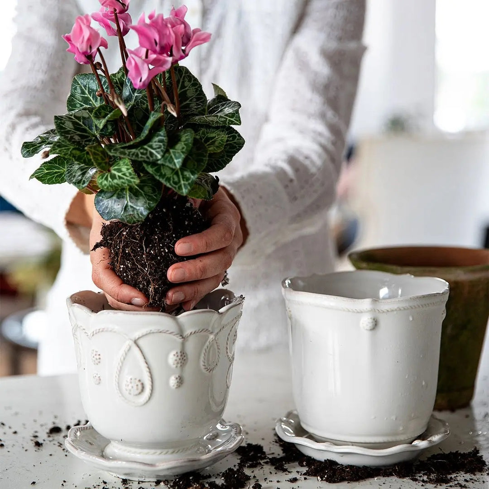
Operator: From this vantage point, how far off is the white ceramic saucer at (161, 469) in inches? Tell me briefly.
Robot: 26.9 inches from the camera.
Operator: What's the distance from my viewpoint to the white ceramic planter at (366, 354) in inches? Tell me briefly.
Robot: Approximately 27.7 inches.
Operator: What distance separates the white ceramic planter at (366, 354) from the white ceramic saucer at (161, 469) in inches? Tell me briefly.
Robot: It's about 6.8 inches.
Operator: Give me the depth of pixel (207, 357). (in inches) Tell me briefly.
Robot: Looks like 27.2 inches.
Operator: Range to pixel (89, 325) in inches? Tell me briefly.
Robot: 27.1 inches or so.
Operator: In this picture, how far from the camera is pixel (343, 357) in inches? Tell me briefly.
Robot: 27.9 inches.
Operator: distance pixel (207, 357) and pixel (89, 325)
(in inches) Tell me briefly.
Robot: roughly 3.5 inches
